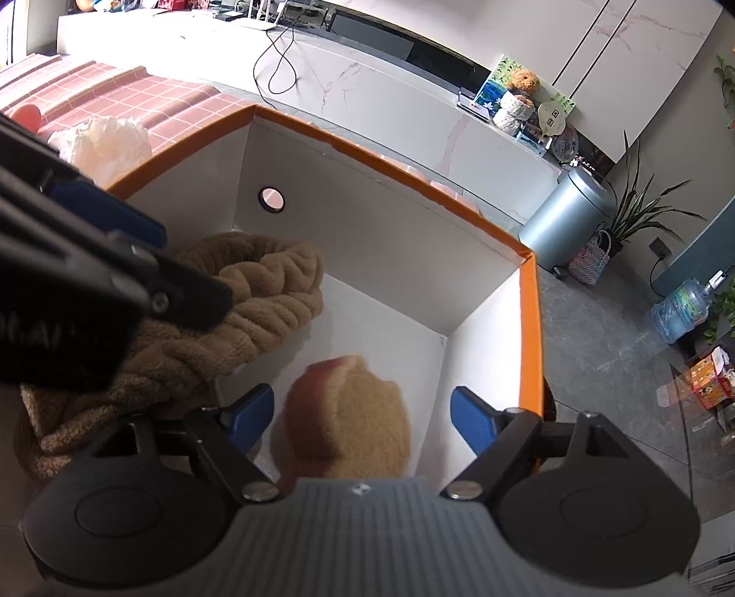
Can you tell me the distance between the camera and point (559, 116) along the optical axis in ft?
3.901

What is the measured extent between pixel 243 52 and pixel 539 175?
136.1cm

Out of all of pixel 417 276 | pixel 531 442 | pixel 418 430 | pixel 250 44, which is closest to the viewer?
pixel 531 442

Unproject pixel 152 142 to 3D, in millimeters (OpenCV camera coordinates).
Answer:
(-241, -178, 308)

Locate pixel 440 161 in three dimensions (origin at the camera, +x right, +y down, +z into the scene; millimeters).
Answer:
(301, -570, 1343)

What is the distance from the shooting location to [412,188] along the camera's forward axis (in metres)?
0.204

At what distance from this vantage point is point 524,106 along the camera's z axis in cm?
113.7

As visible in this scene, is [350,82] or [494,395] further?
[350,82]

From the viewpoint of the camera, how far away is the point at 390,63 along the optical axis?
1262 millimetres

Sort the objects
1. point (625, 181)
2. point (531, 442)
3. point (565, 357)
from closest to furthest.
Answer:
point (531, 442)
point (565, 357)
point (625, 181)

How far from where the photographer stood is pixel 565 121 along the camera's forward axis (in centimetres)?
119.8

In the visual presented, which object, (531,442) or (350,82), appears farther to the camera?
(350,82)

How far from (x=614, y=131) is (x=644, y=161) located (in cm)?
23.1

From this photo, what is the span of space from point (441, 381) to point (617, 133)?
1.658 metres

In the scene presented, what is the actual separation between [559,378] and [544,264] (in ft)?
1.725

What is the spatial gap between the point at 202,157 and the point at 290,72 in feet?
4.480

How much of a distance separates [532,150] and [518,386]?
1.382 m

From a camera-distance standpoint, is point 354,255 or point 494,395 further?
point 354,255

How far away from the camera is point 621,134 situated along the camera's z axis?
115.9 centimetres

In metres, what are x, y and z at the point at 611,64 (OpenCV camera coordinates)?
(1.057, -1.025, 0.957)

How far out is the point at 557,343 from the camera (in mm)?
1042

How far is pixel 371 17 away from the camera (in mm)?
1168

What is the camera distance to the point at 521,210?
138.4 centimetres
